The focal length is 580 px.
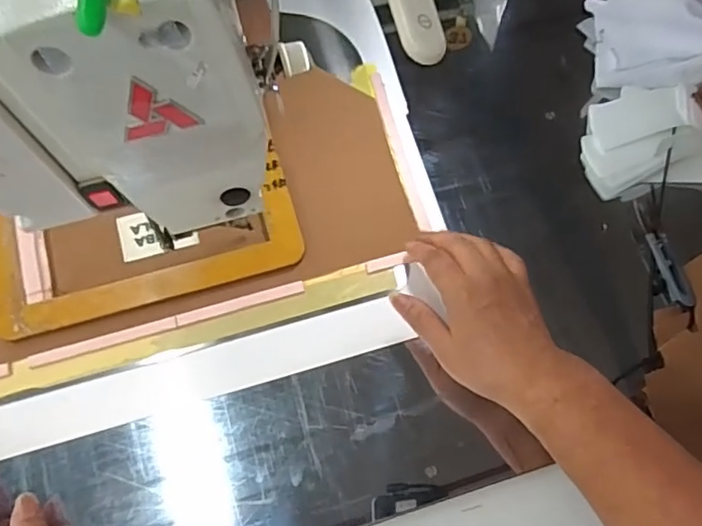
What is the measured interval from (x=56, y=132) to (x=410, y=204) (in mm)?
273

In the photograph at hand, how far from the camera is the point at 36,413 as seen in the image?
45.0cm

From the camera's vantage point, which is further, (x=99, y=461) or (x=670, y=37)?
(x=670, y=37)

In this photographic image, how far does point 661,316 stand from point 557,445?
0.172 metres

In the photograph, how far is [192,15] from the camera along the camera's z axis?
0.262 m

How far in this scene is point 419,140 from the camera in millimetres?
529

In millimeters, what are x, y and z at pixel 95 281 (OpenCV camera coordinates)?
(-198, 18, 488)

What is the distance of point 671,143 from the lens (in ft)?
1.584

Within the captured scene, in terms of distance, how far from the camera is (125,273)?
19.33 inches

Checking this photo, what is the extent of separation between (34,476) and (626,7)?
0.628 m

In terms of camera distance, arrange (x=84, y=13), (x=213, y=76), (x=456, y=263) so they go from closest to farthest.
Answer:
(x=84, y=13)
(x=213, y=76)
(x=456, y=263)

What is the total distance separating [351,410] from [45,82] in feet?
0.916

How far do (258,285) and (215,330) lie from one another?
49 mm

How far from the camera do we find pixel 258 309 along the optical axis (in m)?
0.473

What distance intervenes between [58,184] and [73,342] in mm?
177

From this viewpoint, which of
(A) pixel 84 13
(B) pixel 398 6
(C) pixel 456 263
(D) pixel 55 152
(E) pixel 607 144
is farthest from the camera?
(E) pixel 607 144

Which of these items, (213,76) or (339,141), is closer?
(213,76)

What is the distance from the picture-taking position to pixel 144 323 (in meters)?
0.475

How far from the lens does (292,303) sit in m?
0.474

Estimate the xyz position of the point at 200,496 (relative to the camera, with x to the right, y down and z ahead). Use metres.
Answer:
(-0.107, 0.170, 0.416)

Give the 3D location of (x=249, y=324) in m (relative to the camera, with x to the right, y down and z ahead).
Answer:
(-0.078, 0.051, 0.470)

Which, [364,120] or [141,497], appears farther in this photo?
[364,120]

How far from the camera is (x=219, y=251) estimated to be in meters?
0.491
